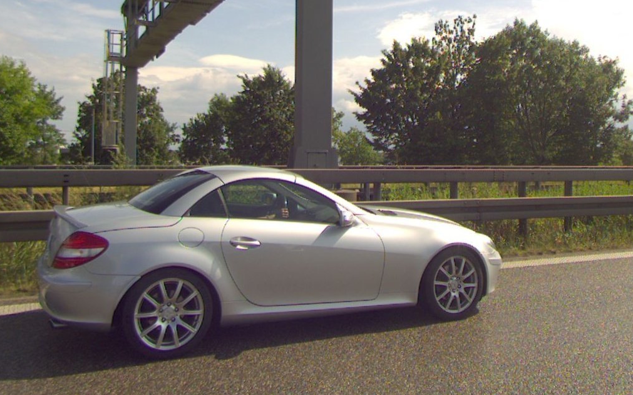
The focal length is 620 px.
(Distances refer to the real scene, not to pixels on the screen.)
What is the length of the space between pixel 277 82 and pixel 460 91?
12.5m

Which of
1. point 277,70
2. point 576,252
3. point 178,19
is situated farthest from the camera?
point 277,70

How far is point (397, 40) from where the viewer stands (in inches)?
1508

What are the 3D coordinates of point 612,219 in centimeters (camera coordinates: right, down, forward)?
(515, 36, 1060)

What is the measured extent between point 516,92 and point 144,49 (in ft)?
81.9

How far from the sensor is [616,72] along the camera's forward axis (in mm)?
42958

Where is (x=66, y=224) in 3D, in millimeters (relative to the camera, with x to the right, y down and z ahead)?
(-1634, 160, 4145)

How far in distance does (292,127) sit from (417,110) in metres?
29.7

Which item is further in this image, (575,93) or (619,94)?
(619,94)

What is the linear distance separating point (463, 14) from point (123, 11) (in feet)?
78.3

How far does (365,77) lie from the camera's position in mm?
37046

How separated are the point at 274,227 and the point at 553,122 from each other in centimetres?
4202

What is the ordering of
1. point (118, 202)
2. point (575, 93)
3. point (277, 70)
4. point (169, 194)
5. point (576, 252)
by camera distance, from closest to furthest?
point (118, 202) < point (169, 194) < point (576, 252) < point (575, 93) < point (277, 70)

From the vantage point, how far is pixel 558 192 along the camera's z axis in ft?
31.1

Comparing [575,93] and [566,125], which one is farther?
[566,125]

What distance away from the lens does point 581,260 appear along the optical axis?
8.10m

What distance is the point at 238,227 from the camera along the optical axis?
464cm

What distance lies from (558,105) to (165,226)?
3946cm

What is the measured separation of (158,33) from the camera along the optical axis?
2098 cm

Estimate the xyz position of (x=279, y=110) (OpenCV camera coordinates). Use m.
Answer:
(-2.58, -6.00, 43.60)

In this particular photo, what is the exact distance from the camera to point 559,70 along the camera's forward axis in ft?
122

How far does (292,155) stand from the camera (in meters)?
8.97

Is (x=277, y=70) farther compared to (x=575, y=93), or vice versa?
(x=277, y=70)
